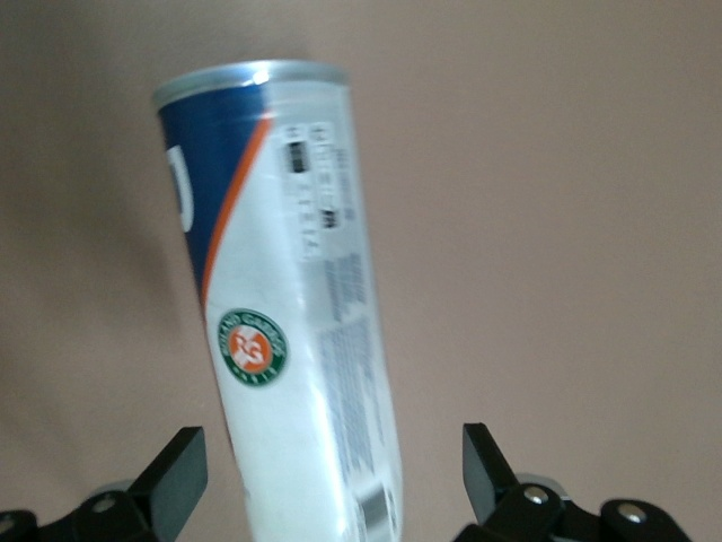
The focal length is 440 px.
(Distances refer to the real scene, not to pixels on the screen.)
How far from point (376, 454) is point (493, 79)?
0.644 feet

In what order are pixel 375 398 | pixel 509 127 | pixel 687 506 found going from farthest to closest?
pixel 687 506, pixel 509 127, pixel 375 398

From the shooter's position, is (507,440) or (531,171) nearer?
(531,171)

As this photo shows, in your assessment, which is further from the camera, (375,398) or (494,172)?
(494,172)

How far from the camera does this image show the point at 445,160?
0.234 m

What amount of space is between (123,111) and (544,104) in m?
0.214

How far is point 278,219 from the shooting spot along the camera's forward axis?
0.141 meters

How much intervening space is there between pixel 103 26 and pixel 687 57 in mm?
316

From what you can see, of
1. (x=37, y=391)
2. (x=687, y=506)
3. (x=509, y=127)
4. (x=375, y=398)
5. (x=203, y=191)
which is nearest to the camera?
(x=203, y=191)

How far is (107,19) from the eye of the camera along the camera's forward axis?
7.28 inches

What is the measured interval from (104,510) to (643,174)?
30.9 cm

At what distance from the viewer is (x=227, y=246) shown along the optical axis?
14.3 cm

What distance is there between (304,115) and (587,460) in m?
0.293

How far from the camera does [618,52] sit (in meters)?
0.248

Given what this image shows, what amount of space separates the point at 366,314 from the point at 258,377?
45 millimetres

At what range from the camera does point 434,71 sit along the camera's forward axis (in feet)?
0.734

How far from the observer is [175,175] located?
5.78 inches

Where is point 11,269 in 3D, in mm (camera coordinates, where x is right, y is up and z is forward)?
(-156, 2, 192)

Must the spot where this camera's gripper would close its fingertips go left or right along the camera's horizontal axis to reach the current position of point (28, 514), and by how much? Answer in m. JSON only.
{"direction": "left", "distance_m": 0.066}

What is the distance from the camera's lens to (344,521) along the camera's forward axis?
0.165 meters

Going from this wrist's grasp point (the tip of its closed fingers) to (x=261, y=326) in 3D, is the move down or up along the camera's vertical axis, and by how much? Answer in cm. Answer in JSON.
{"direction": "up", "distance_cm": 4.2}

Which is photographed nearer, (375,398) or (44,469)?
(375,398)

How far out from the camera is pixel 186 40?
0.193m

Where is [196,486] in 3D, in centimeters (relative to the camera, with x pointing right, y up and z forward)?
(-5.4, -6.9, 14.0)

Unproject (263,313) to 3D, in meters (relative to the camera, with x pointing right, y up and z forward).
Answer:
(-0.034, -0.014, 0.146)

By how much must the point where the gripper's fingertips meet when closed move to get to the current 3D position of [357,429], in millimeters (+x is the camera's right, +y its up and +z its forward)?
(8, 1, 1)

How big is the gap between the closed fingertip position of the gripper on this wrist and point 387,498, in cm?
4.2
